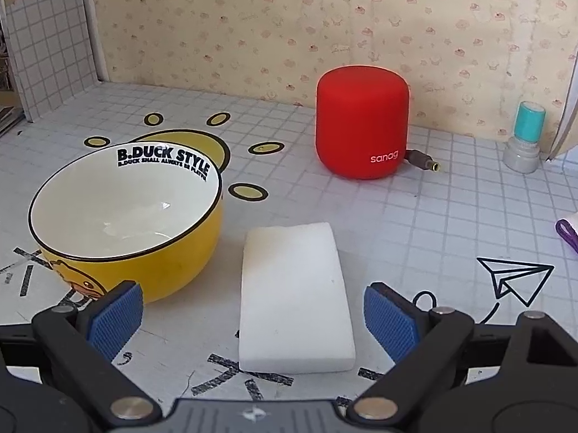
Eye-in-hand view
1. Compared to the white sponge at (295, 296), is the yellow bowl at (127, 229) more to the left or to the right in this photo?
left
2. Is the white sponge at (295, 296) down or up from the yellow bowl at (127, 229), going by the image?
down
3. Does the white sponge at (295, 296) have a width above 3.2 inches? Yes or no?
No
